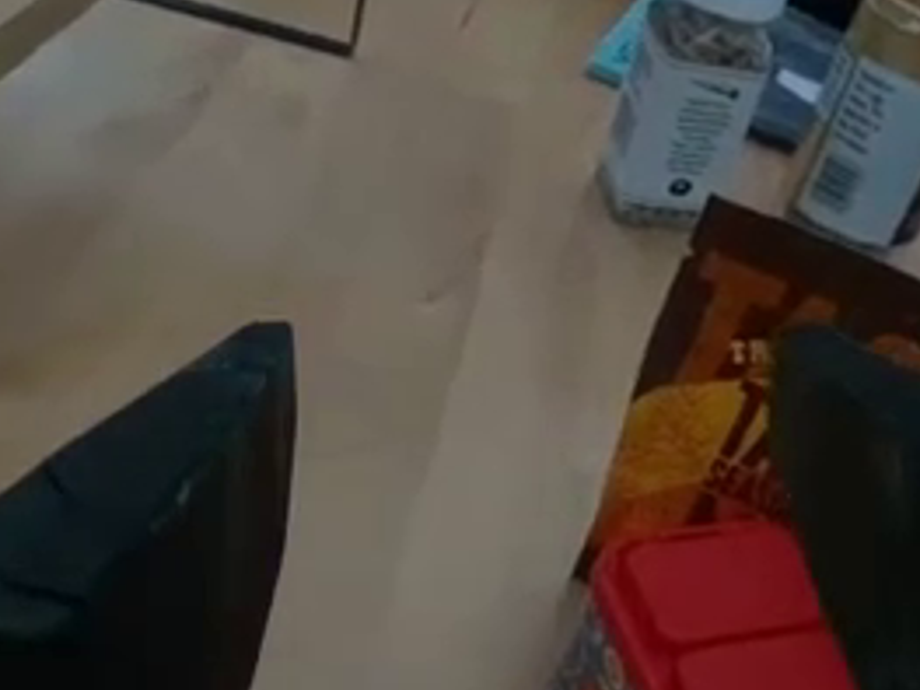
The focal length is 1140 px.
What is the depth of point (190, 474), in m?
0.074
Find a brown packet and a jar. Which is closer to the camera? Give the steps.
Brown packet: at (771, 278), depth ≈ 24.5 cm
Jar: at (701, 64), depth ≈ 42.1 cm
Depths: 24.5 < 42.1
Closer: brown packet
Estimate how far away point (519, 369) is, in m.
0.377
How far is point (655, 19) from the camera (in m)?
0.430
